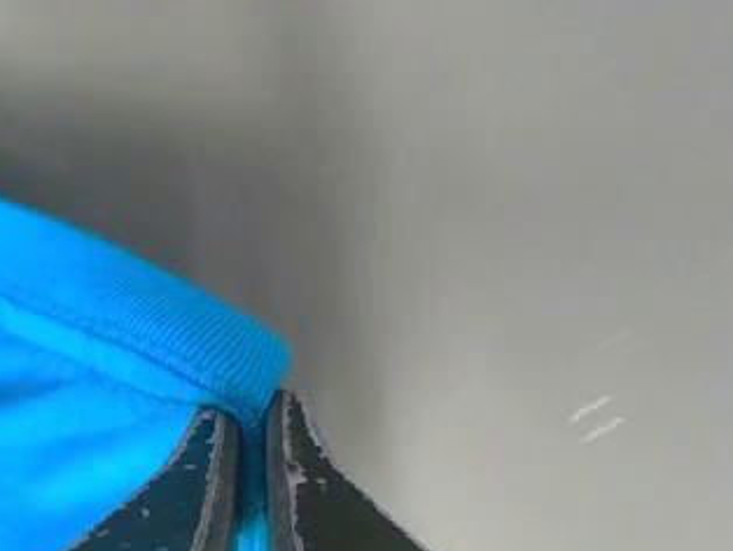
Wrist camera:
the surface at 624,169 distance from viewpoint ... 17.6 cm
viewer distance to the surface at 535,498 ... 19.4 cm
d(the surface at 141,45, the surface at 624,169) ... 9.7 cm
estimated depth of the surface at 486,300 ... 18.5 cm
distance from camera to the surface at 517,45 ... 17.3 cm
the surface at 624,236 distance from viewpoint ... 17.9 cm
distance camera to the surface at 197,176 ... 18.5 cm
